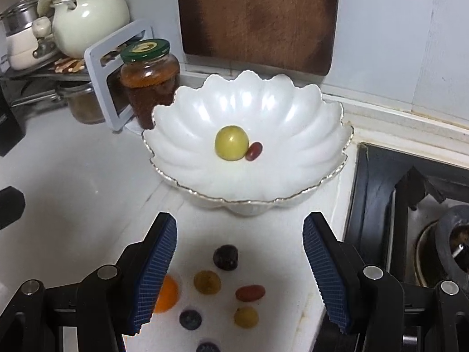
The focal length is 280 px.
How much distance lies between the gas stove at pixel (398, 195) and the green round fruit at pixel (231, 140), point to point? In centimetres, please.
23.2 centimetres
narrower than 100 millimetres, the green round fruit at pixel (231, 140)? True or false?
True
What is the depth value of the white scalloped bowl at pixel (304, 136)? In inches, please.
17.0 inches
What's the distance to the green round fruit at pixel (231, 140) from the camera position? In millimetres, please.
382 millimetres
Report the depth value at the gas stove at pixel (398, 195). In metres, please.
0.302 metres
